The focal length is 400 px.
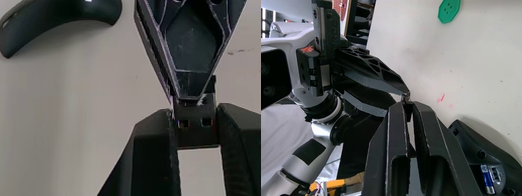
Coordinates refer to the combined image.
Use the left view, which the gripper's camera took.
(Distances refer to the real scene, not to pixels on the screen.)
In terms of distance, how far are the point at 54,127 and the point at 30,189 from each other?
0.153 ft

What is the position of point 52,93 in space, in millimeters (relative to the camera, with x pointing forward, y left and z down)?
(313, 60, -4)

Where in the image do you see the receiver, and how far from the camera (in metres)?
(195,118), 0.100 metres

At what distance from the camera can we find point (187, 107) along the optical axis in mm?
101

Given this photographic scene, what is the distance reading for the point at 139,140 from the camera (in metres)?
0.079

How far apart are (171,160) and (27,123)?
244 mm

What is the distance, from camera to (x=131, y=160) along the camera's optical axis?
7.5 centimetres

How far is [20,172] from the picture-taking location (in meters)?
0.280

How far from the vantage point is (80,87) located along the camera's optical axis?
12.22 inches

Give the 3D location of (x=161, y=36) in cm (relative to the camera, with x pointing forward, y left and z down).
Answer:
(10.0, -0.8, -1.6)

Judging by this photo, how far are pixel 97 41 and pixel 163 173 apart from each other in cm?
27.1

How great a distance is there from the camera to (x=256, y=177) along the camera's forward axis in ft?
0.219

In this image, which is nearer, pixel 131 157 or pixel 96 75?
pixel 131 157

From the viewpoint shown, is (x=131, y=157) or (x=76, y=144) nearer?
(x=131, y=157)

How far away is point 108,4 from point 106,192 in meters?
0.284

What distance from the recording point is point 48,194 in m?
0.265

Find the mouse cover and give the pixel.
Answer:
[58,14]

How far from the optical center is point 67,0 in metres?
0.330
